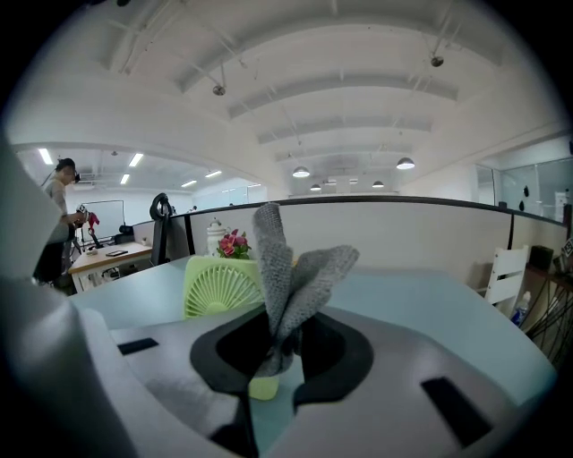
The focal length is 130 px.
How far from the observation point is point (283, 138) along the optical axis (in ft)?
11.872

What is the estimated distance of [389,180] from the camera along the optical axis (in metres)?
4.741

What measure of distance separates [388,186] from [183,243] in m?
6.767

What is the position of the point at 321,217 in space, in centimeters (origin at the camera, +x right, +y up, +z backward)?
(12.5, 5.5, -46.6)

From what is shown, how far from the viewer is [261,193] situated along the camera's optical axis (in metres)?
5.201

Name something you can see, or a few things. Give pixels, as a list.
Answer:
- grey cloth (291, 267)

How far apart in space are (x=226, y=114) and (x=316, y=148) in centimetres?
313.2

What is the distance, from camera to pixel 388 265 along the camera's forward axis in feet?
1.331

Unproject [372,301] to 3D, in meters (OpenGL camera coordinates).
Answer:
(0.203, -0.163, -0.269)

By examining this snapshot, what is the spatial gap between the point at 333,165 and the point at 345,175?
0.699m

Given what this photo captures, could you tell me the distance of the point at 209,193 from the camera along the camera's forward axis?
5897 mm

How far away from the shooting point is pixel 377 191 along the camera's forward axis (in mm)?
5084

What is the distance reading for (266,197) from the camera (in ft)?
16.949

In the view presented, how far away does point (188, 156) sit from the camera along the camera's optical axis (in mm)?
2072

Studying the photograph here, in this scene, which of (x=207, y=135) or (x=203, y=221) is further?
(x=207, y=135)

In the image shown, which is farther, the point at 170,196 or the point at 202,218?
the point at 170,196

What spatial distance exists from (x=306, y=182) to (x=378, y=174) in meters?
3.287

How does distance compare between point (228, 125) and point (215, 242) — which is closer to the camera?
point (215, 242)
